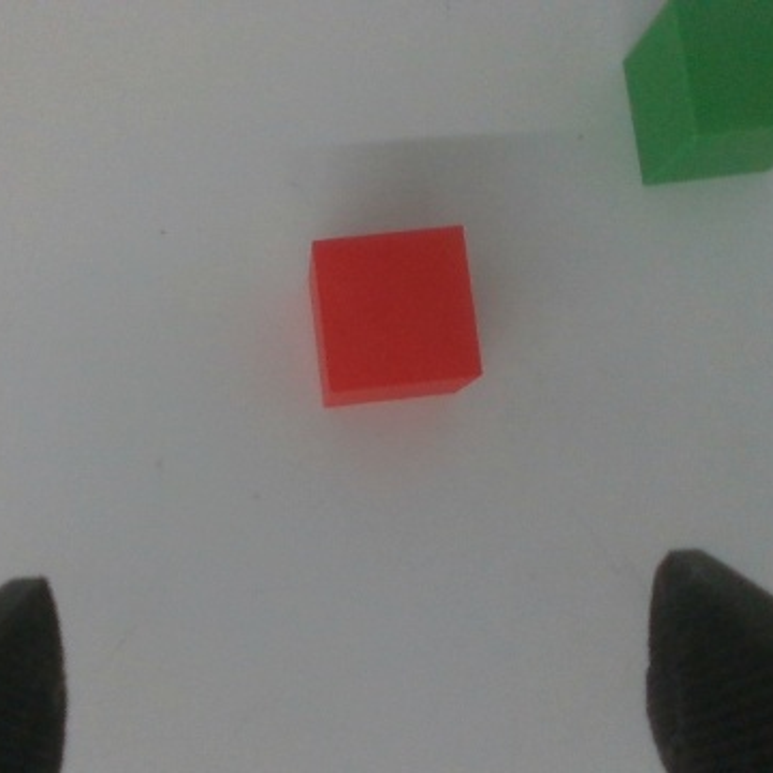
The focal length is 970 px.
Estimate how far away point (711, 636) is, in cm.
10.0
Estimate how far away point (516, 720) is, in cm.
34.2
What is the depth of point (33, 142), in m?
0.36
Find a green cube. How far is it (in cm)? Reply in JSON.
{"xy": [731, 86], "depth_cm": 32.2}
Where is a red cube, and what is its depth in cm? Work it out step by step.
Location: (394, 316)
Opposite edges: (316, 324), (472, 307)
Size in the image = √((472 - 316)² + (324 - 307)²) = 157 px
True size ≈ 4.9 cm
Distance = focal length × true size / size in the image = 970 × 4.9 / 157 = 30.3 cm
